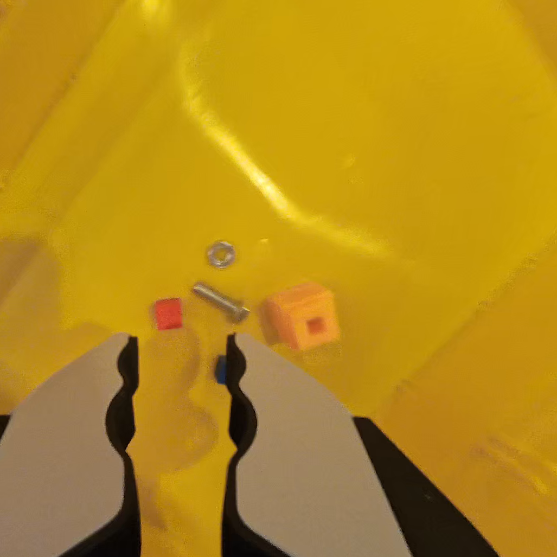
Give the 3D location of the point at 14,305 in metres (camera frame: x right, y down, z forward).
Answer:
(-0.106, 0.010, 0.160)

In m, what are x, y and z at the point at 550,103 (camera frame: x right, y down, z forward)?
(0.097, -0.061, 0.210)

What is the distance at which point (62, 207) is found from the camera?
0.16 metres

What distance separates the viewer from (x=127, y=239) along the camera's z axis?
170mm

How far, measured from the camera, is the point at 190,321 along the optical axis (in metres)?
0.18

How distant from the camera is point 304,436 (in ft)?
0.28

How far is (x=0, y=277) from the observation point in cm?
15.7

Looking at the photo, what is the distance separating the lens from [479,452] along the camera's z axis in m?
0.17

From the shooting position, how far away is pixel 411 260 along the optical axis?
20.5 cm

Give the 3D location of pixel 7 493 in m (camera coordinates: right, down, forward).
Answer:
(-0.046, 0.036, 0.061)

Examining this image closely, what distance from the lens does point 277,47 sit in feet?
0.58

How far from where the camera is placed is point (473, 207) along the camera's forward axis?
0.21 meters
